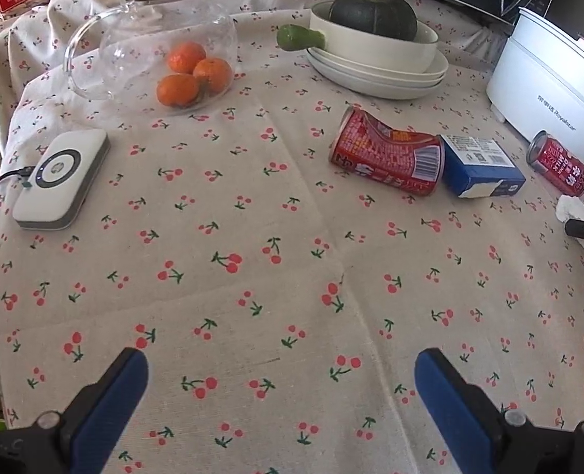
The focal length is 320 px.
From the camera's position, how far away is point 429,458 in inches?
5.28

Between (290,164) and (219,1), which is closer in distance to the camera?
(290,164)

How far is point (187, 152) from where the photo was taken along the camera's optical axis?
23.4 cm

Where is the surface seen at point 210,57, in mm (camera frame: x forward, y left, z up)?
(297, 85, 196)

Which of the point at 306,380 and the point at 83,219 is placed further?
the point at 83,219

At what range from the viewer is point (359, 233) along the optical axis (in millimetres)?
214

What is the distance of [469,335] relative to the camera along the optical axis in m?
0.182

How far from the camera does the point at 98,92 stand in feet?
0.896

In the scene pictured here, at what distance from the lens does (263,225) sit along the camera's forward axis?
20.5cm

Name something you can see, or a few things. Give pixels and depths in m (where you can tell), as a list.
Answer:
- glass teapot [159,41]
- crushed can [388,160]: 0.214 m
- white charger [59,175]: 0.190 m

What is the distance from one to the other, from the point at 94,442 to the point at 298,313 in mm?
130

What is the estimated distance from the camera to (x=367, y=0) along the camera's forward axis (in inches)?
10.63

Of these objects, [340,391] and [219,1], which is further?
[219,1]

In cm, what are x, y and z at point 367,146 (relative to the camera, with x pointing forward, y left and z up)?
(21.4, -5.3, 6.4)

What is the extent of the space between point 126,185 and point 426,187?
0.221 m

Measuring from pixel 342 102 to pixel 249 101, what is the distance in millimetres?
92

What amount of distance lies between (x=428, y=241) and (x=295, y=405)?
147 millimetres

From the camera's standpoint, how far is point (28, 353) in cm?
13.1
